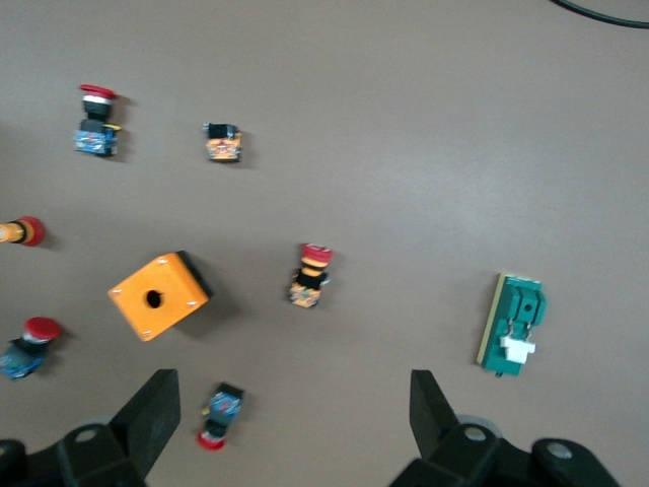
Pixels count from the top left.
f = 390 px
Edge to edge, how wide is the orange box? A rough figure will do. -> It measures about 0.10 m.
